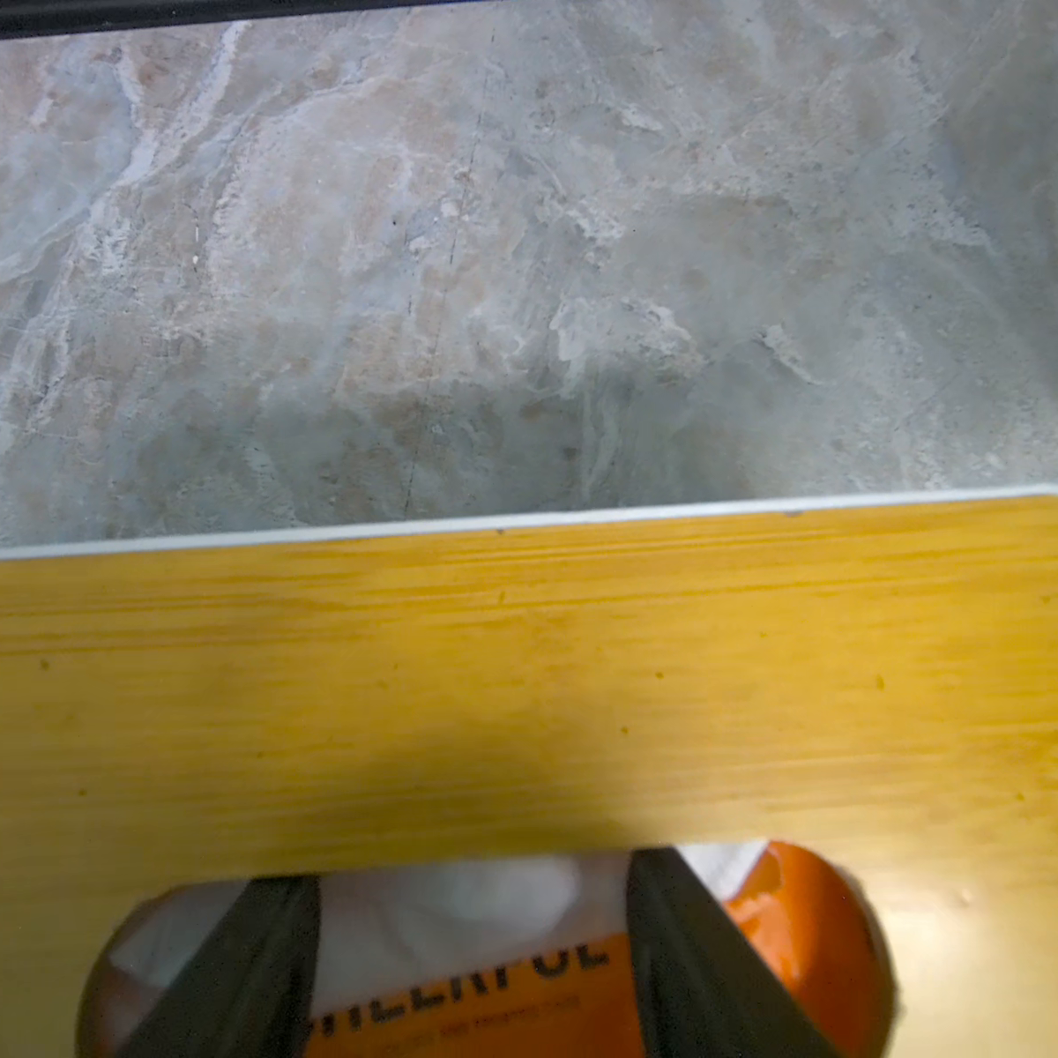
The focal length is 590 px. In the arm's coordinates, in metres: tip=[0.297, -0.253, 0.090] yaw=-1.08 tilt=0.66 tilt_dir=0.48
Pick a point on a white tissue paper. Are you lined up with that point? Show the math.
White tissue paper: at (462, 904)
Spot straight below the gripper: (472, 875)
Error right in the picture ≈ -0.001 m
Error up in the picture ≈ -0.002 m
Picture right, in the arm's axes = (cos(yaw), sin(yaw)) = (cos(-1.08), sin(-1.08)) = (0.471, -0.882)
Picture up, in the arm's axes = (-sin(yaw), cos(yaw)) = (0.882, 0.471)
Move = error right * picture right + error up * picture up = -0.001 * (0.471, -0.882) + (-0.002) * (0.882, 0.471) = (-0.002, 0.000) m
Goal = tip + move = (0.297, -0.253) + (-0.002, 0.000) = (0.295, -0.253) m
Distance to move = sqrt((-0.002)^2 + 0.000^2) = 0.002 m
Lined up (within 0.02 m)? 0.002 < 0.02, so yes
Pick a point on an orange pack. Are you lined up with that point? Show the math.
Orange pack: at (800, 917)
Spot straight below the gripper: (472, 875)
Error right in the picture ≈ 0.050 m
Error up in the picture ≈ -0.004 m
Picture right, in the arm's axes = (cos(yaw), sin(yaw)) = (cos(-1.08), sin(-1.08)) = (0.471, -0.882)
Picture up, in the arm's axes = (-sin(yaw), cos(yaw)) = (0.882, 0.471)
Move = error right * picture right + error up * picture up = 0.050 * (0.471, -0.882) + (-0.004) * (0.882, 0.471) = (0.020, -0.046) m
Goal = tip + move = (0.297, -0.253) + (0.020, -0.046) = (0.317, -0.299) m
Distance to move = sqrt(0.020^2 + (-0.046)^2) = 0.050 m
Lined up (within 0.02 m)? 0.050 >= 0.02, so no
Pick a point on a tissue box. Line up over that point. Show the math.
Tissue box: at (462, 696)
Spot straight below the gripper: (472, 875)
Error right in the picture ≈ -0.002 m
Error up in the picture ≈ 0.027 m
Picture right, in the arm's axes = (cos(yaw), sin(yaw)) = (cos(-1.08), sin(-1.08)) = (0.471, -0.882)
Picture up, in the arm's axes = (-sin(yaw), cos(yaw)) = (0.882, 0.471)
Move = error right * picture right + error up * picture up = -0.002 * (0.471, -0.882) + 0.027 * (0.882, 0.471) = (0.023, 0.014) m
Goal = tip + move = (0.297, -0.253) + (0.023, 0.014) = (0.320, -0.239) m
Distance to move = sqrt(0.023^2 + 0.014^2) = 0.027 m
Already lined up (within 0.02 m)? 0.027 >= 0.02, so no
